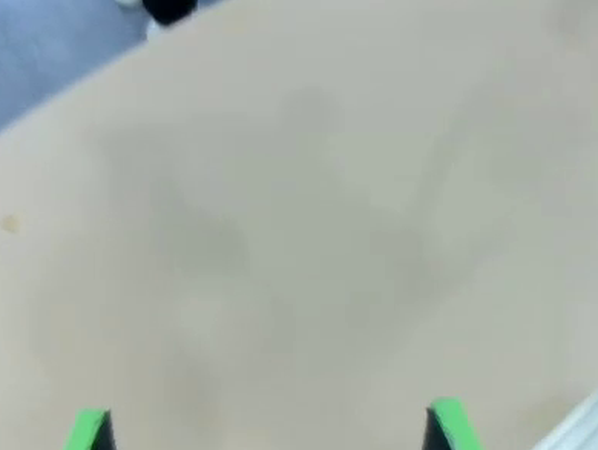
Question: Say the depth of the spot at pixel (x=262, y=340).
A: 892 mm
B: 1536 mm
C: 2646 mm
D: 518 mm
Answer: D

Question: What is the depth value of the spot at pixel (x=123, y=244)?
A: 755 mm
B: 531 mm
Answer: B

Question: Is the spot at pixel (x=348, y=300) out past 400 mm from the camera?
A: Yes
B: No
Answer: A

Question: Estimate the camera's range to the spot at pixel (x=561, y=295).
A: 370 mm
B: 557 mm
Answer: B

Question: please estimate depth for the spot at pixel (x=330, y=103)
A: 592 mm
B: 3192 mm
C: 1038 mm
D: 1820 mm
Answer: A

Question: Camera-to-spot at pixel (x=492, y=138) range?
A: 357 mm
B: 600 mm
Answer: B

Question: Less than 1000 mm from the camera: is that where the spot at pixel (x=92, y=203) is?
A: Yes
B: No
Answer: A

